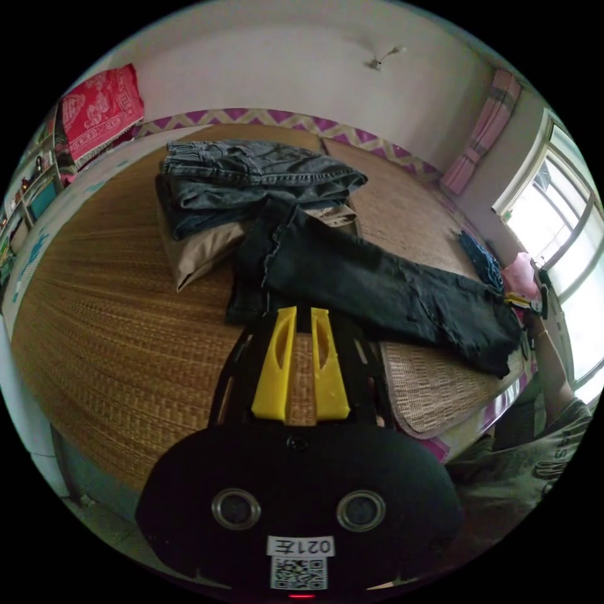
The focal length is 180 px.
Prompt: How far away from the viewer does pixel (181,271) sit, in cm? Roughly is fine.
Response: 22

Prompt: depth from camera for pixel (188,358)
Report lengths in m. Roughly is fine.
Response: 0.20

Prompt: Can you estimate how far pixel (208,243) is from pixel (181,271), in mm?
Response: 59

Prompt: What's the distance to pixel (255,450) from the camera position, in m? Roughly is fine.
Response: 0.04

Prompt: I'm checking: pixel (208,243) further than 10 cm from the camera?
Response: yes

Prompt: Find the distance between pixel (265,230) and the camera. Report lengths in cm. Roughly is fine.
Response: 27

